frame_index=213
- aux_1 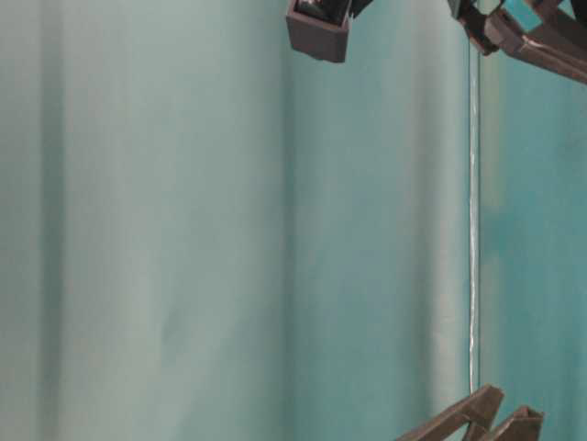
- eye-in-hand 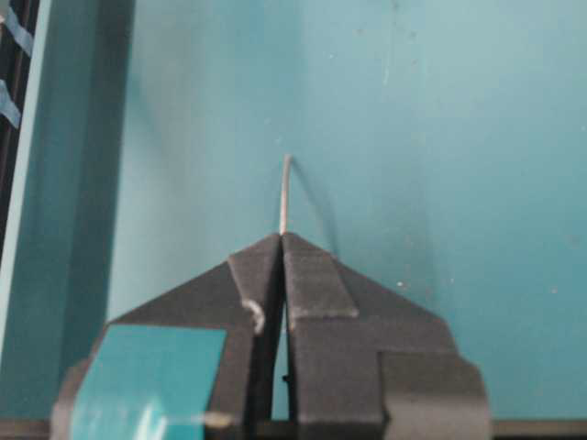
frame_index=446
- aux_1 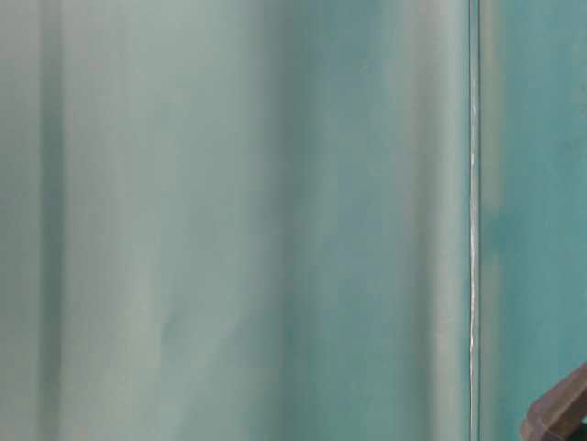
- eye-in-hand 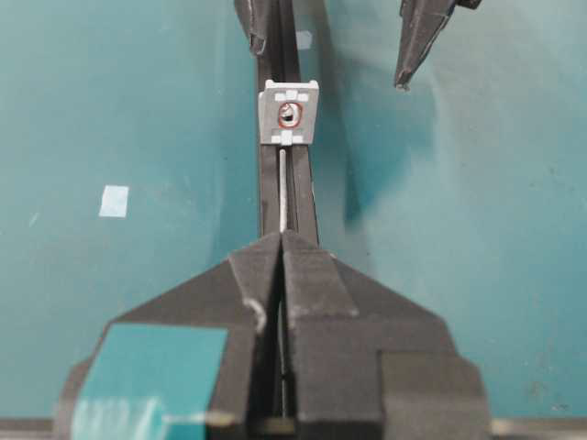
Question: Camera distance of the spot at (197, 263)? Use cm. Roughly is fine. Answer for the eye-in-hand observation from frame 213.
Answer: 20 cm

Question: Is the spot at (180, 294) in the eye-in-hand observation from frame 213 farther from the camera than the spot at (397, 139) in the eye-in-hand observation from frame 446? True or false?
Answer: false

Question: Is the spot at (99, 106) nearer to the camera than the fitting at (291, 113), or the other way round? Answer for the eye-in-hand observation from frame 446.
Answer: the fitting at (291, 113)

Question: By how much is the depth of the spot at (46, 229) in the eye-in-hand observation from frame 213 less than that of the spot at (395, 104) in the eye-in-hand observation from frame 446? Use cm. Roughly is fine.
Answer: 11 cm

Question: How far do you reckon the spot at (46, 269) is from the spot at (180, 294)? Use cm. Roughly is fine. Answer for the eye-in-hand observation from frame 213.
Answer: 12 cm

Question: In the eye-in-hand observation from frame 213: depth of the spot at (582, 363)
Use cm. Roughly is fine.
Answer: 18 cm

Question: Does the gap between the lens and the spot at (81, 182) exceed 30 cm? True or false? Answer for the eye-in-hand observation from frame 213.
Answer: false

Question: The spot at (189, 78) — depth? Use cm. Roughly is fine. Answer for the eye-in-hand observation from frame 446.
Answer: 31 cm

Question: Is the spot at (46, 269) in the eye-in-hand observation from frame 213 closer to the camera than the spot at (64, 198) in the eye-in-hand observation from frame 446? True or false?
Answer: true

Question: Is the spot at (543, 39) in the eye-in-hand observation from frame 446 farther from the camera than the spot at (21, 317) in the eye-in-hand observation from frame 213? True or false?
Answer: true

